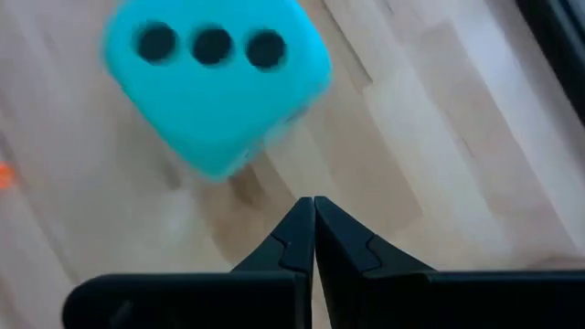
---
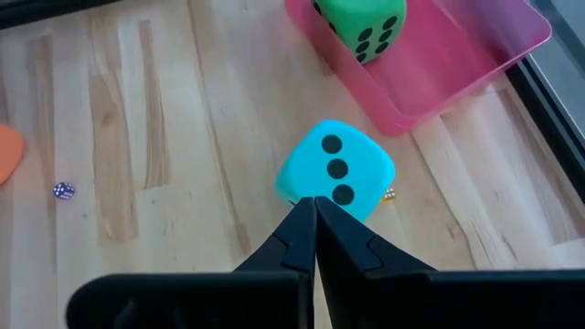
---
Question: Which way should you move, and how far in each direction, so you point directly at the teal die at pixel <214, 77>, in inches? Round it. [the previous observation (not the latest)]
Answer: 2 in left and 2 in up

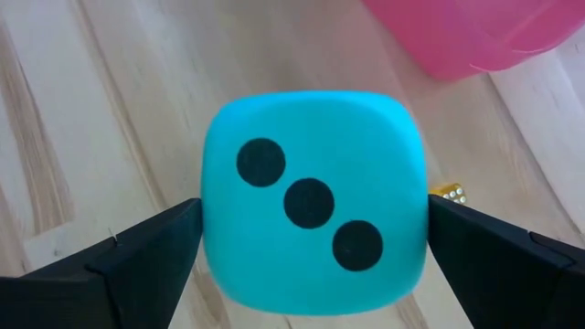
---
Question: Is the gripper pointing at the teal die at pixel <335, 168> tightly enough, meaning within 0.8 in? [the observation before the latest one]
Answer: no

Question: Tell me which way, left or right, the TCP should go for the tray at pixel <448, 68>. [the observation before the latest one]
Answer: right

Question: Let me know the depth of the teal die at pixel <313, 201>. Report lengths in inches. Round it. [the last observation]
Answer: 4 in

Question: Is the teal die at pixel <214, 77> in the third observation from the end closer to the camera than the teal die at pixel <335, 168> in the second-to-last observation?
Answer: yes

